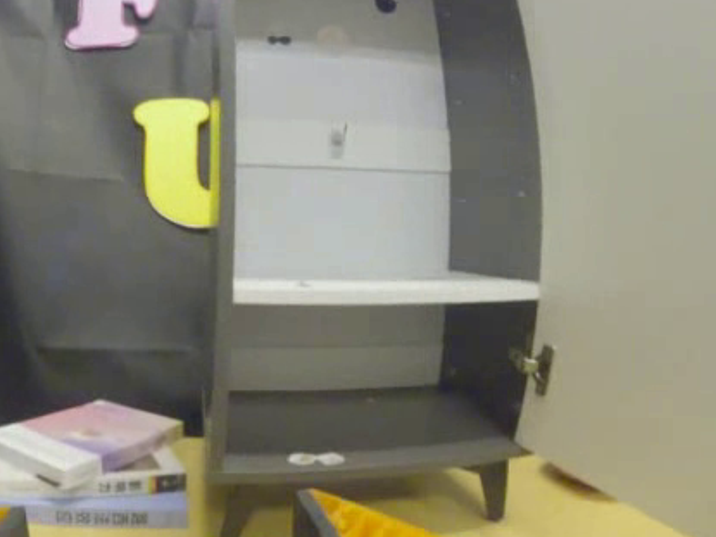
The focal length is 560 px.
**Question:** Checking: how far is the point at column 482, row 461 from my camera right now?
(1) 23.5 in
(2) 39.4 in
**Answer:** 1

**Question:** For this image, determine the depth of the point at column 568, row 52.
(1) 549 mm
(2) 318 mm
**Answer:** 1

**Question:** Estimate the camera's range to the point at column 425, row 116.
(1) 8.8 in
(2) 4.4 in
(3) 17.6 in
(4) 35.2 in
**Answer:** 4

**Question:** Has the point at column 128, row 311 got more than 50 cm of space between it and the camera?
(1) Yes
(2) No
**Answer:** 1

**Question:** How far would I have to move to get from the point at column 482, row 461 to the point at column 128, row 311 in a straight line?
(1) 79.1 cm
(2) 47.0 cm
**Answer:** 1

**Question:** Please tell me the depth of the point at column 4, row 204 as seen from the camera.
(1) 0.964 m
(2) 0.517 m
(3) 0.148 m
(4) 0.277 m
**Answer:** 1

